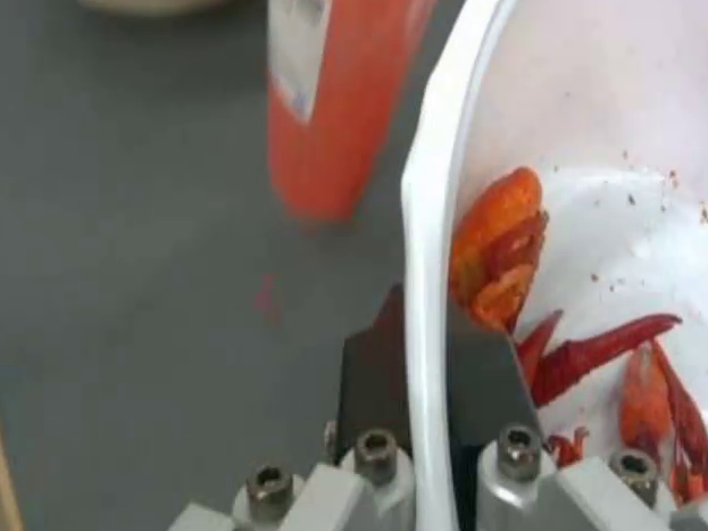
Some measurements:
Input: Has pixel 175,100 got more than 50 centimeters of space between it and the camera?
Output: no
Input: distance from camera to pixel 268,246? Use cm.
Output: 30.6 centimeters
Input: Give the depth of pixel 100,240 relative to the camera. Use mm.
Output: 288 millimeters
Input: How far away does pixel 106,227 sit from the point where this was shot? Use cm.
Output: 29.0 centimeters
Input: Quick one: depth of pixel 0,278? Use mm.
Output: 270 millimeters
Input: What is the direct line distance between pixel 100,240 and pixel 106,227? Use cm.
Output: 0.6 centimeters
